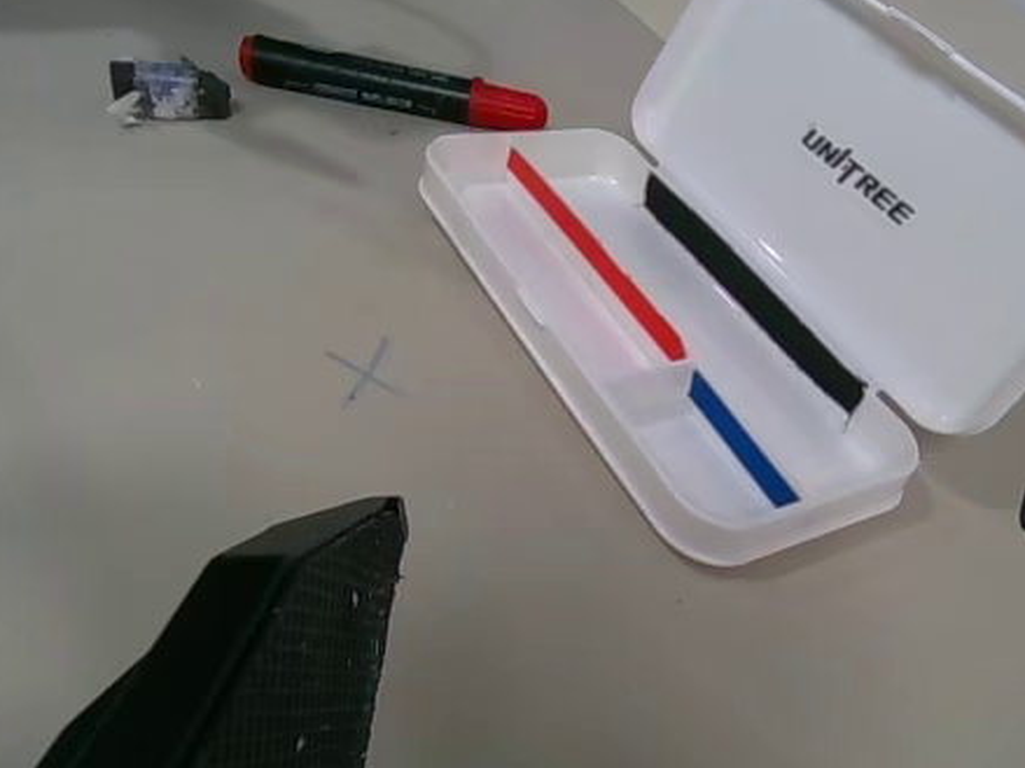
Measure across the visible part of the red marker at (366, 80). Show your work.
Actual size ≈ 12.9 cm
Endpoints: (238, 55), (547, 117)
Size in the image = √((547 - 238)² + (117 - 55)²) = 315 px
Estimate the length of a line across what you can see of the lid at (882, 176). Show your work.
Actual size ≈ 9.4 cm
Endpoints: (792, 305), (964, 60)
Size in the image = √((964 - 792)² + (305 - 60)²) = 299 px
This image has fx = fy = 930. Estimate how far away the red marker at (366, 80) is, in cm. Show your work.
Distance = focal length × actual size / size in the image = 930 × 12.9 / 315 = 38.1 cm
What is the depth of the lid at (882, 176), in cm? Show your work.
Distance = focal length × actual size / size in the image = 930 × 9.4 / 299 = 29.2 cm
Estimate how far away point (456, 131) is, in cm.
40.0
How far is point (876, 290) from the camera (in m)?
0.308
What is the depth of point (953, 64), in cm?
27.9
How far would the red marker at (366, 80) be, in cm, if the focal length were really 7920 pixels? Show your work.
Distance = focal length × actual size / size in the image = 7920 × 12.9 / 315 = 324.3 cm
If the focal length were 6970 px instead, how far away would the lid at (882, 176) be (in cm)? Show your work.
Distance = focal length × actual size / size in the image = 6970 × 9.4 / 299 = 219.1 cm
